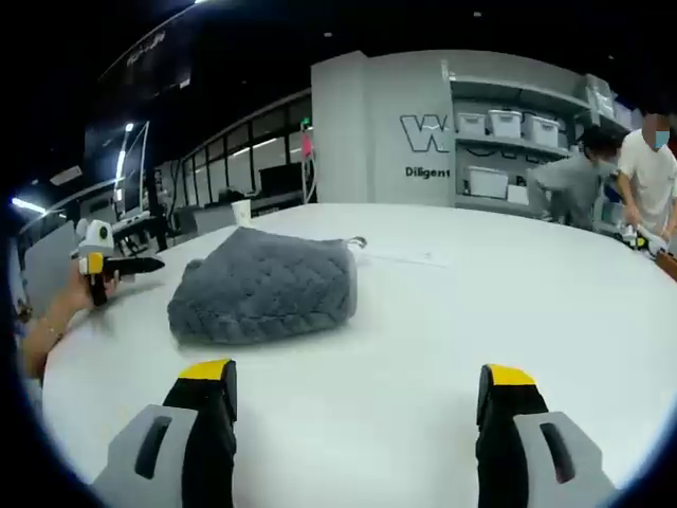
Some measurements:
Of pixel <455, 437> and pixel <331, 253>, which one is farther from the camera? Answer: I'd go with pixel <331, 253>.
Depth to pixel <511, 306>, please. Answer: About 19.8 cm from the camera.
What's the depth of pixel <473, 161> in this frame? Answer: Its depth is about 195.7 cm.
How far is pixel <419, 169> from me, looking through this camera? Answer: Pixel <419, 169> sits about 227.9 cm away.
How long would a straight line from pixel <497, 340> to pixel <455, 437> be? Answer: Roughly 10.3 cm.
Estimate how far from the lens pixel <497, 340> is. Answer: Pixel <497, 340> sits about 15.7 cm away.
How far does the camera sit from pixel <287, 437>? Answer: 9.6 cm, roughly.
Measure pixel <287, 437> to pixel <473, 161>, straight line. Answer: 259.3 cm
